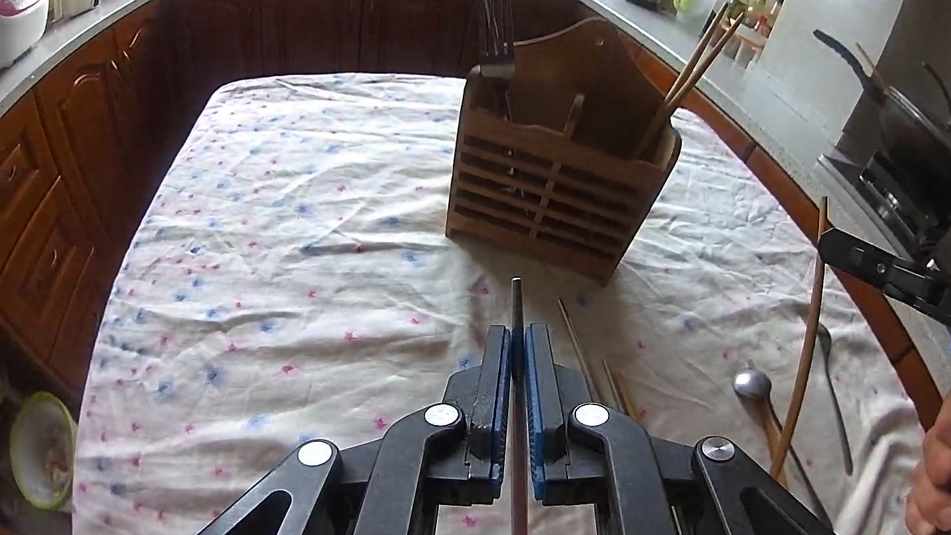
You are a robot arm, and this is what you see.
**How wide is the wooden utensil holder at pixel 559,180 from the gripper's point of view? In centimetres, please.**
14.5 centimetres

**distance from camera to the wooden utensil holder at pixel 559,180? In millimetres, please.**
279 millimetres

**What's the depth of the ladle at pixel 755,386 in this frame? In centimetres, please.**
27.1 centimetres

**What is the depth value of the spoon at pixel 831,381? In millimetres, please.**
297 millimetres

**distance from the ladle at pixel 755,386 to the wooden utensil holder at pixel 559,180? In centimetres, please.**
22.8 centimetres

